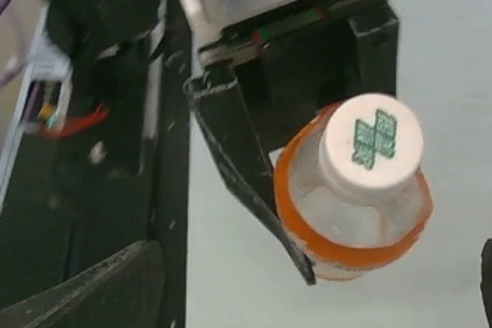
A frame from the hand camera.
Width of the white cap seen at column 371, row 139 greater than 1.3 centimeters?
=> Yes.
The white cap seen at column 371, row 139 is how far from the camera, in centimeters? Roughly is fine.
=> 18
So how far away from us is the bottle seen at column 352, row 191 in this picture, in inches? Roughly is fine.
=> 7
